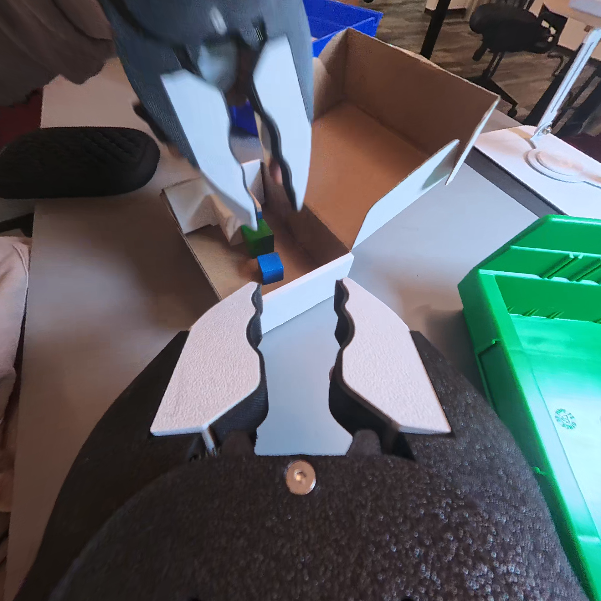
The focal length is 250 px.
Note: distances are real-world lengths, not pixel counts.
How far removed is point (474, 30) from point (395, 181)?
2.614 metres

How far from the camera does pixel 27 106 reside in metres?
0.556

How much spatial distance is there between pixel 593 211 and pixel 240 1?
0.466 metres

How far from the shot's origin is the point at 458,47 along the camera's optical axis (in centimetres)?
298.0

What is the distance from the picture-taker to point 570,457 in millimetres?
182

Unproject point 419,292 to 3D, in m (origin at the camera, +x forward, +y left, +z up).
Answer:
(0.254, -0.120, 0.008)

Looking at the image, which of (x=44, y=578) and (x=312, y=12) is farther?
(x=312, y=12)

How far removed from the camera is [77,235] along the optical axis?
0.266 m

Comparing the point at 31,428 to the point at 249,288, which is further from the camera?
the point at 31,428

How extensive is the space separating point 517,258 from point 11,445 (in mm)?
388

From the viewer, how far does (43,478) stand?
161mm

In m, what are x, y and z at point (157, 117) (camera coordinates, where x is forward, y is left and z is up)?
(0.131, 0.074, 0.095)

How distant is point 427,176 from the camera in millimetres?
176

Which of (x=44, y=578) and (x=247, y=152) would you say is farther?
(x=247, y=152)

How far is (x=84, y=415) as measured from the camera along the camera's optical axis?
0.591ft

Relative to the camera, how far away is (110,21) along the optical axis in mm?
110

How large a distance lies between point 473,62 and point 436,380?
13.479 ft
